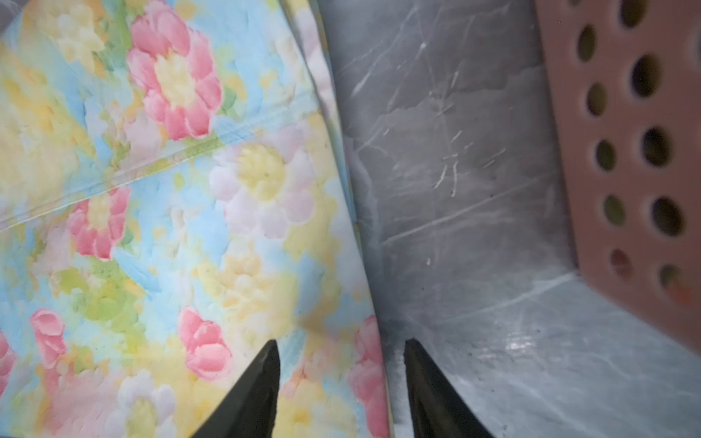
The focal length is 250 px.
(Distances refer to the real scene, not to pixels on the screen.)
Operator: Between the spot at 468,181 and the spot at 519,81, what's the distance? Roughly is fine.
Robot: 38 millimetres
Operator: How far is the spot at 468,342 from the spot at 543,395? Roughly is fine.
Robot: 33 millimetres
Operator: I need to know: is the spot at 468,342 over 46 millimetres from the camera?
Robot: yes
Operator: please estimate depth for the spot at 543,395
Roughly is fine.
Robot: 98 millimetres
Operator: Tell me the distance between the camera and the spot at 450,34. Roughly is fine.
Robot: 96 millimetres
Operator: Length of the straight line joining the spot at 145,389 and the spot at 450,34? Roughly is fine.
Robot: 214 millimetres
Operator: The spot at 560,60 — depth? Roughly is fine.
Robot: 79 millimetres
